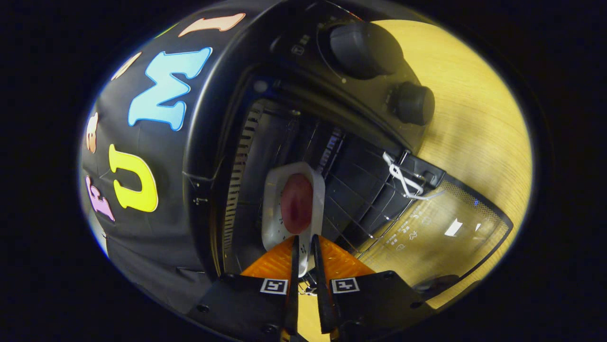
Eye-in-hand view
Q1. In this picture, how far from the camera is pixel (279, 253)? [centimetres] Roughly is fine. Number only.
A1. 10

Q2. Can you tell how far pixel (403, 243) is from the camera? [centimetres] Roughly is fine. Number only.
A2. 13

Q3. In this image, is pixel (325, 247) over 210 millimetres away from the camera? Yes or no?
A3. no

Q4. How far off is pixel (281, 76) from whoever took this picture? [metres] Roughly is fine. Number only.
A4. 0.05

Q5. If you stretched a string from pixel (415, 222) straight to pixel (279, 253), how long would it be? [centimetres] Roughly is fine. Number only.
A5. 14

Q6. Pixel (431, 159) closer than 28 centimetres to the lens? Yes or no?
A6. yes

